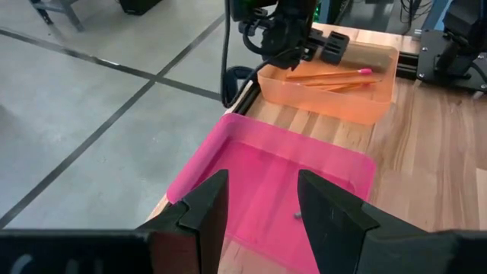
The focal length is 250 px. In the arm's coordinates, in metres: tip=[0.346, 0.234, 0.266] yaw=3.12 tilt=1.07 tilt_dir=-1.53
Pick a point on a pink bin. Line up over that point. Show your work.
Pink bin: pixel (251, 179)
Going straight down, the gripper lands: below the picture
Gap right in the picture ≈ -0.031 m
Gap up in the picture ≈ 0.172 m
Picture right, in the arm's axes = (cos(yaw), sin(yaw)) = (cos(3.12), sin(3.12)) = (-1.000, 0.022)
Picture up, in the arm's axes = (-sin(yaw), cos(yaw)) = (-0.022, -1.000)
Move = gap right · picture right + gap up · picture up = -0.031 · (-1.000, 0.022) + 0.172 · (-0.022, -1.000) = (0.027, -0.173) m
Goal = tip + move = (0.346, 0.234) + (0.027, -0.173) = (0.373, 0.061) m
Distance to move = √(0.027² + (-0.173)²) = 0.175 m
Lined up already (within 0.02 m)? 0.175 ≥ 0.02, so no
